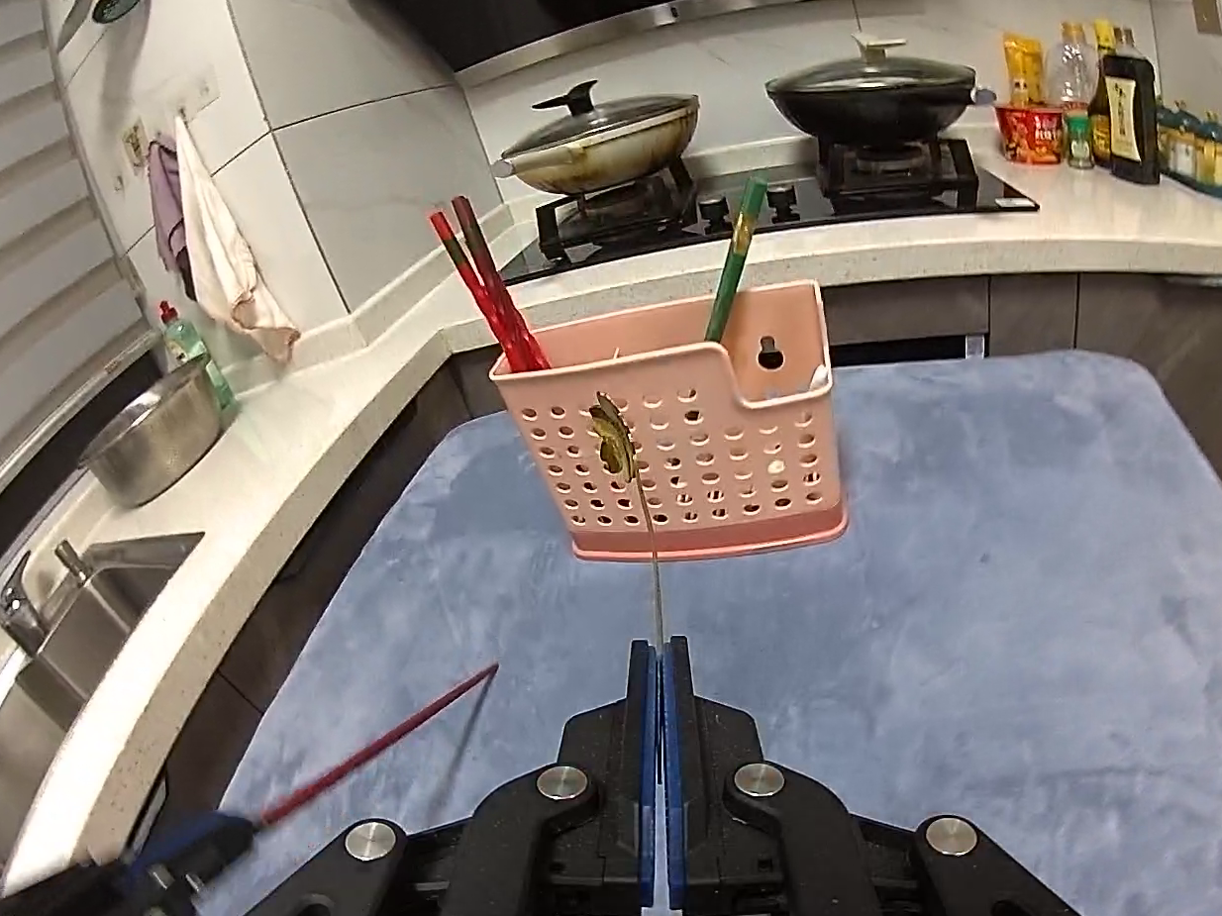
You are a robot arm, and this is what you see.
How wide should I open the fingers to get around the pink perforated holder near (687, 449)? My estimate is 18.0 centimetres.
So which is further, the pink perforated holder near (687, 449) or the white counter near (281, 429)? The white counter.
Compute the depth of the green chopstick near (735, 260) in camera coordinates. Close to 31.5 centimetres.
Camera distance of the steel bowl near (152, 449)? That's 61.5 centimetres.
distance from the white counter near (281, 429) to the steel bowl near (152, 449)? Looks like 22.2 centimetres.
